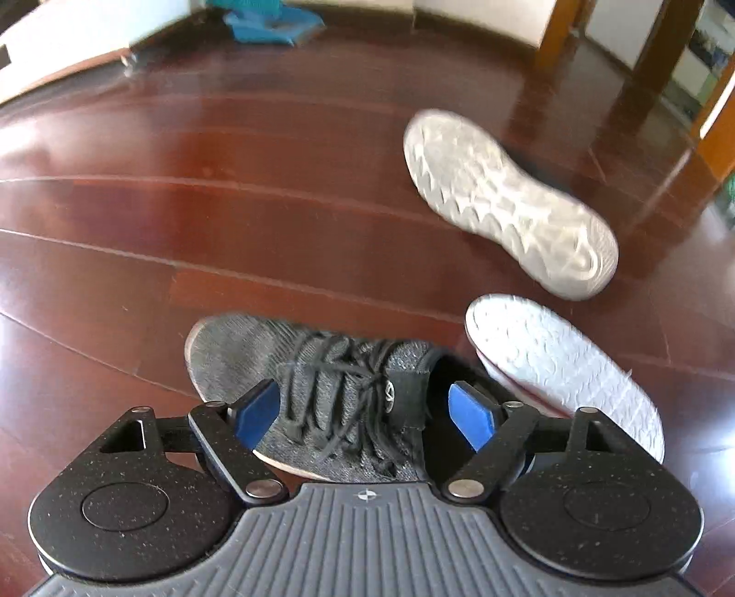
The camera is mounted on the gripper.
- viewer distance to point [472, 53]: 0.736 meters
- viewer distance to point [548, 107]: 0.620 meters
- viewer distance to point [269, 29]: 0.631 meters
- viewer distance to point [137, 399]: 0.253 meters
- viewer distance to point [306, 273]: 0.333 meters
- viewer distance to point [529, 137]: 0.524 meters
